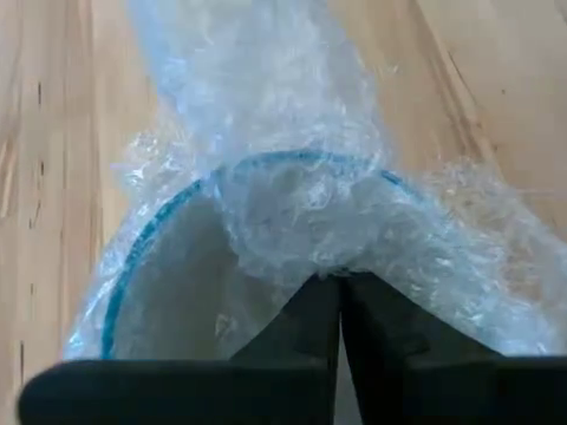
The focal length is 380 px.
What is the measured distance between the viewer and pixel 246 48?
8.90 inches

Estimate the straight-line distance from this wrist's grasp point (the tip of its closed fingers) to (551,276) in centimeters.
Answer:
13.2

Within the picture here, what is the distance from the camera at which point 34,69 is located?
0.236 m

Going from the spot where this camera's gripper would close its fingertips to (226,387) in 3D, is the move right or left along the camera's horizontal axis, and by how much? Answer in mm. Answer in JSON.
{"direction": "left", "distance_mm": 23}

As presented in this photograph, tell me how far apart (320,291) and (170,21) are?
0.222m

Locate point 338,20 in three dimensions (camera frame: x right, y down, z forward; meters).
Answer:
(0.035, -0.120, 0.237)

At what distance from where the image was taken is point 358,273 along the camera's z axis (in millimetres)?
92

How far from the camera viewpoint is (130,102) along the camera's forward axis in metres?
0.224

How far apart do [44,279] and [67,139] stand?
0.077 meters

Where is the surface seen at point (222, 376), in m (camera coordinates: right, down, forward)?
(-0.005, 0.014, 0.034)

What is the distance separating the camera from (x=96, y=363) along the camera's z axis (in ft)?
0.115

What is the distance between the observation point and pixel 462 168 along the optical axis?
19.8 cm

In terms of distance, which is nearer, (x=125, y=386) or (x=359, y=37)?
(x=125, y=386)

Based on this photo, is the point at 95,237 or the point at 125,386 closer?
the point at 125,386

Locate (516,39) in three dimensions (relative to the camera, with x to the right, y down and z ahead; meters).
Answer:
(0.144, -0.107, 0.225)

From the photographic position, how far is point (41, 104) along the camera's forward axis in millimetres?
227

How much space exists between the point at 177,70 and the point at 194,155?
58mm

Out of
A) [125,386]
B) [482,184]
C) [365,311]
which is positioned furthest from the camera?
[482,184]

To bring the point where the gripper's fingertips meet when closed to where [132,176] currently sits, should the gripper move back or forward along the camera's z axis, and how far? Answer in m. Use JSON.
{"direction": "forward", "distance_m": 0.099}

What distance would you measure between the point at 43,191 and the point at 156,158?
0.201 feet

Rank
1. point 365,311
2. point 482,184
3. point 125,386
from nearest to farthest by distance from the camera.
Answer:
point 125,386 → point 365,311 → point 482,184

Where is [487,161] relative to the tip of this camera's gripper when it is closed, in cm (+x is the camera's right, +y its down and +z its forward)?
(9.2, -4.7, 9.1)

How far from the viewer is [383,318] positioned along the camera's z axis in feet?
0.226

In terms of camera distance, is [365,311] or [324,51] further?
[324,51]

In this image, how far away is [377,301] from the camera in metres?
0.076

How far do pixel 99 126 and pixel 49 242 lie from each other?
0.068 meters

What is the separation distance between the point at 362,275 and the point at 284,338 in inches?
1.38
